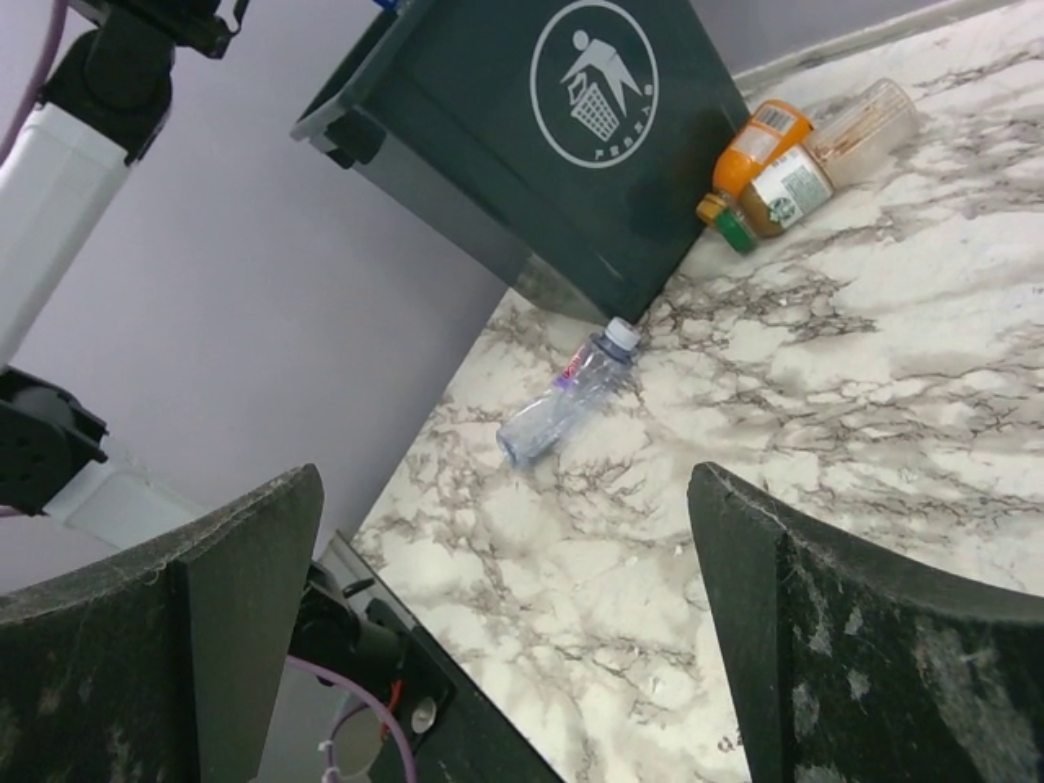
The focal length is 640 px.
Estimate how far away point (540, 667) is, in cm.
49.9
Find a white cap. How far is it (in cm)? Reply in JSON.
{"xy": [622, 333], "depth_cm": 59.8}
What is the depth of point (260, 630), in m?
0.115
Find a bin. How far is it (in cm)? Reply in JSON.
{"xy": [552, 131], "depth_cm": 52.9}
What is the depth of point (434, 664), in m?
0.581
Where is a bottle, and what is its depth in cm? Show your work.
Location: (604, 359)
Opposite edges: (507, 458), (635, 330)
Span in pixels = √((635 − 507)² + (458 − 330)²) = 181 px
Real span ≈ 17.5 cm
Distance from the camera = focal length × real span ÷ span in pixels = 640 × 17.5 ÷ 181 = 61.9 cm
